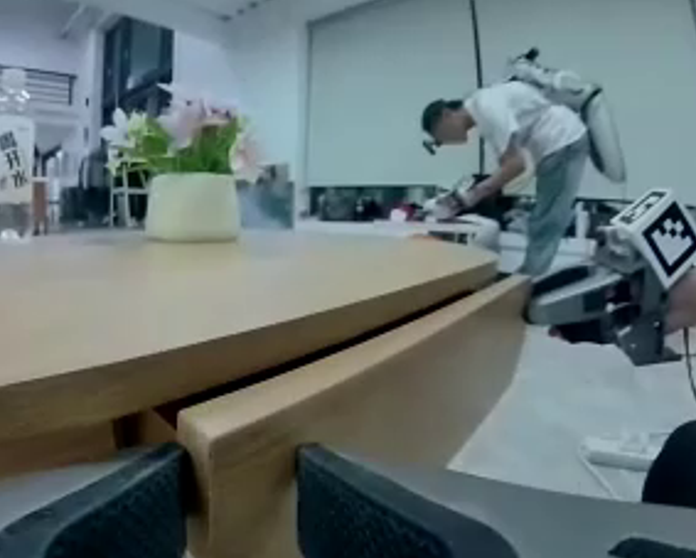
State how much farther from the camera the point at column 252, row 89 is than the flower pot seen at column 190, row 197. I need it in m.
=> about 3.52 metres
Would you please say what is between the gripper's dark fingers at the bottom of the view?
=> The edge of a wooden panel.
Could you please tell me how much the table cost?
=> Can't tell from the photo.
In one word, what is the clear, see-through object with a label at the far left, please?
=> Bottle
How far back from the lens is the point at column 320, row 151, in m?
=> about 3.76 metres
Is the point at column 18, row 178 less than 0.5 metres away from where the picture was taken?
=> yep
